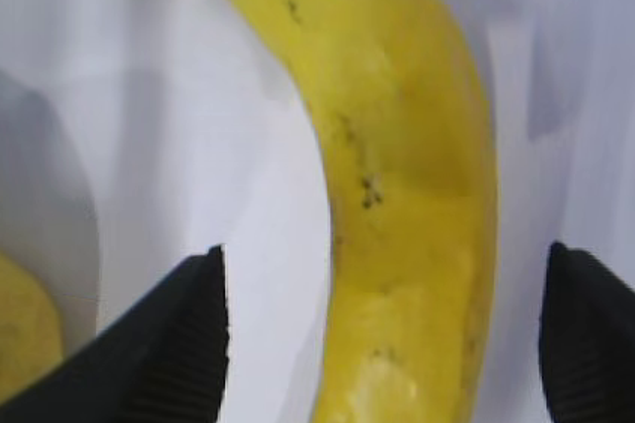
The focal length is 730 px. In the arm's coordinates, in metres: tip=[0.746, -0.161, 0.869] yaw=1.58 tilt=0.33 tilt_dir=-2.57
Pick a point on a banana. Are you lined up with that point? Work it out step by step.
Banana: at (392, 219)
Spot straight below the gripper: (388, 282)
Offset right in the image: about 0.000 m
Offset up in the image: about 0.012 m
Image right, in the arm's axes = (cos(yaw), sin(yaw)) = (cos(1.58), sin(1.58)) = (-0.009, 1.000)
Image up, in the arm's axes = (-sin(yaw), cos(yaw)) = (-1.000, -0.009)
Move = offset right * image right + offset up * image up = 0.000 * (-0.009, 1.000) + 0.012 * (-1.000, -0.009) = (-0.012, 0.000) m
Goal = tip + move = (0.746, -0.161) + (-0.012, 0.000) = (0.734, -0.161) m
Length of the move = sqrt((-0.012)^2 + 0.000^2) = 0.012 m
Lined up (within 0.02 m)? 0.012 < 0.02, so yes
